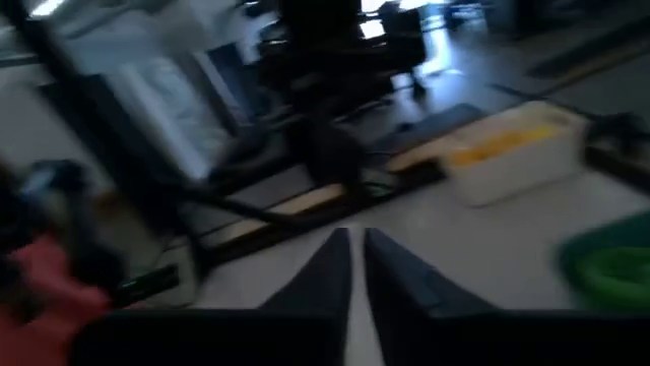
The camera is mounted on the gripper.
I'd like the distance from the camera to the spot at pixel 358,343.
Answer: About 40.9 cm.
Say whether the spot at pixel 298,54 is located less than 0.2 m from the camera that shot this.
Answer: No.
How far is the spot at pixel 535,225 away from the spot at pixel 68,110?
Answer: About 75.7 cm.
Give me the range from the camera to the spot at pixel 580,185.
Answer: About 47.7 cm.
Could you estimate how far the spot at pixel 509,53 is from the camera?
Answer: About 365.7 cm.
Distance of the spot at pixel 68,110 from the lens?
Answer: About 55.9 cm.
